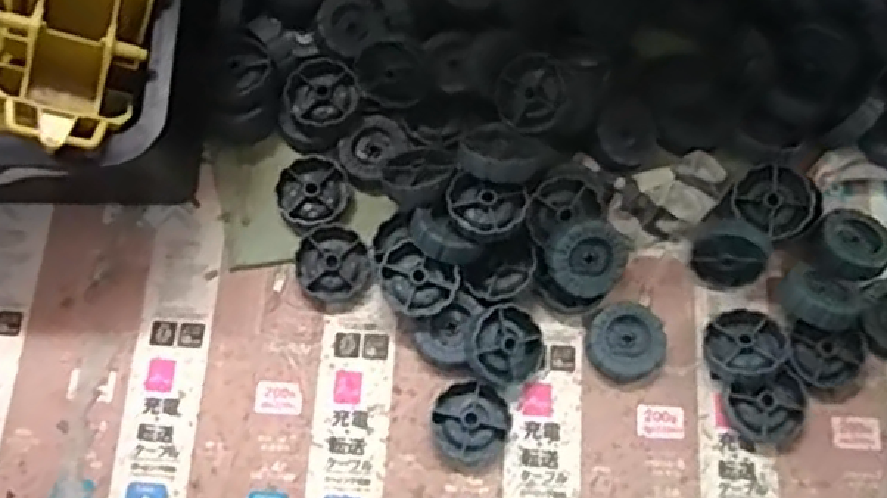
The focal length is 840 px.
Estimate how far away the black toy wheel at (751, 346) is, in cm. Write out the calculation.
Opposite edges: (703, 346), (789, 346)
Actual span ≈ 4.3 cm
Span in pixels = 789 − 703 = 86 px
Depth = focal length × actual span / span in pixels = 840 × 4.3 / 86 = 42.0 cm
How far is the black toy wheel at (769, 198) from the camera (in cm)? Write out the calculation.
Opposite edges: (742, 178), (812, 223)
Actual span ≈ 4.3 cm
Span in pixels = √((812 − 742)² + (223 − 178)²) = 83 px
Depth = focal length × actual span / span in pixels = 840 × 4.3 / 83 = 43.5 cm
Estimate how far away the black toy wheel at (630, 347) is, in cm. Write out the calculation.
Opposite edges: (584, 342), (667, 342)
Actual span ≈ 4.2 cm
Span in pixels = 667 − 584 = 83 px
Depth = focal length × actual span / span in pixels = 840 × 4.2 / 83 = 42.5 cm
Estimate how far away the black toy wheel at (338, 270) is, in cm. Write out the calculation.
Opposite edges: (333, 224), (333, 305)
Actual span ≈ 4.2 cm
Span in pixels = 305 − 224 = 81 px
Depth = focal length × actual span / span in pixels = 840 × 4.2 / 81 = 43.6 cm
